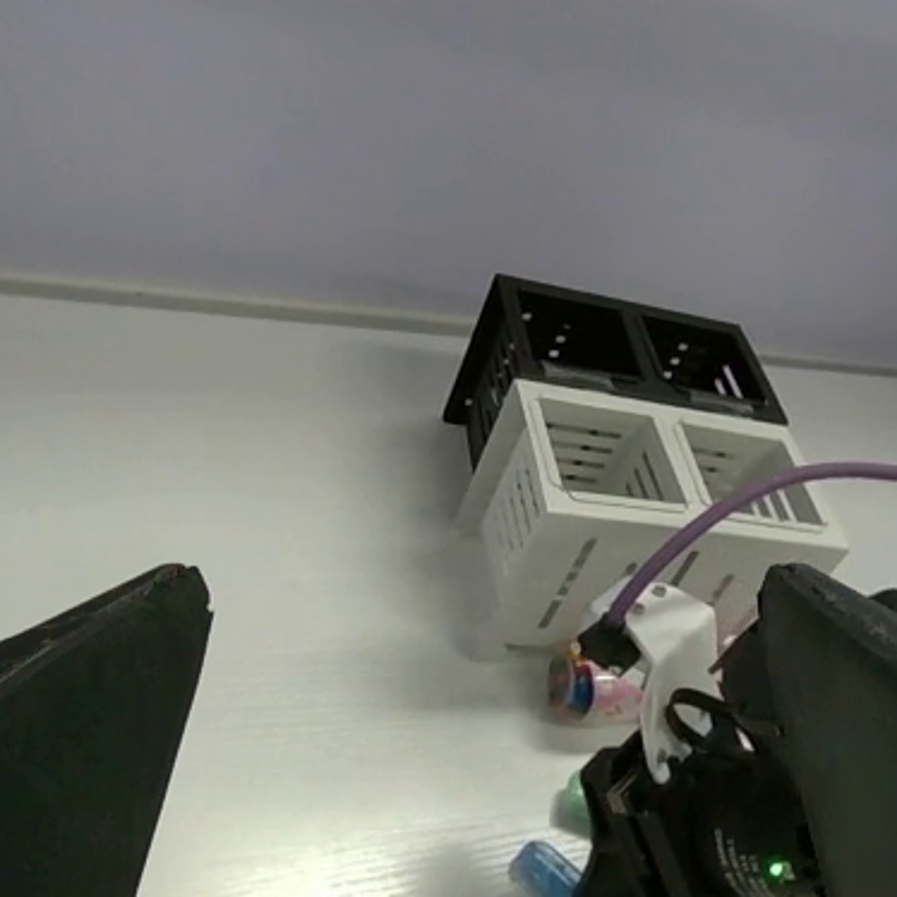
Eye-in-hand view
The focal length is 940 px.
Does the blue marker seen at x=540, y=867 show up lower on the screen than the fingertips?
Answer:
yes
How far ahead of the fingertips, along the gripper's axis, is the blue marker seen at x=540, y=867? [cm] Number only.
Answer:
6.1
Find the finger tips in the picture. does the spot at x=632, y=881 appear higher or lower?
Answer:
lower
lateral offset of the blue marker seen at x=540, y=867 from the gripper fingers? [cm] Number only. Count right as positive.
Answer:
+1.8
